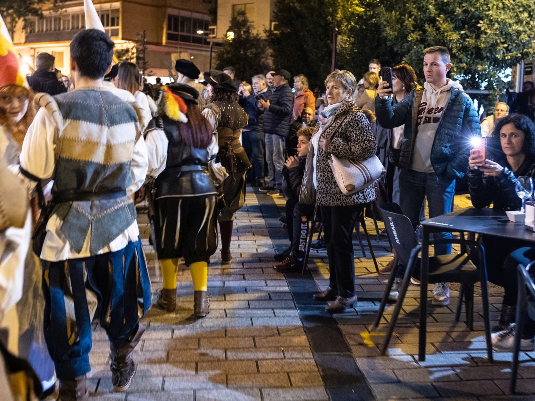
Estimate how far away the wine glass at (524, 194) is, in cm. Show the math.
Edge pixels: (523, 176), (523, 212)
Physical span ≈ 26.6 cm
Span in the image = 212 − 176 = 36 px
Focal length ≈ 620 px
Distance = focal length × physical span ÷ span in the image = 620 × 26.6 ÷ 36 = 458.1 cm
